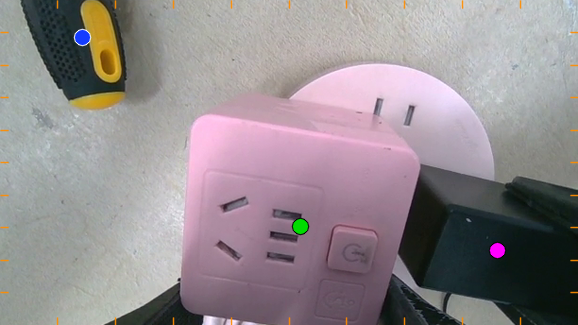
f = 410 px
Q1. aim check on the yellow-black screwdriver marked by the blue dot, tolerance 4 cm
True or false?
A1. False.

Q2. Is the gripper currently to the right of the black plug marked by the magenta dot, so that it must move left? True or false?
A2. False.

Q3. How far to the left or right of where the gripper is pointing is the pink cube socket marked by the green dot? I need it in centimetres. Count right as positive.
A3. 0.4

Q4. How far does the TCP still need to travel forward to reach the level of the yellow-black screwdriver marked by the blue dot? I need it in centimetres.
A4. 6.1

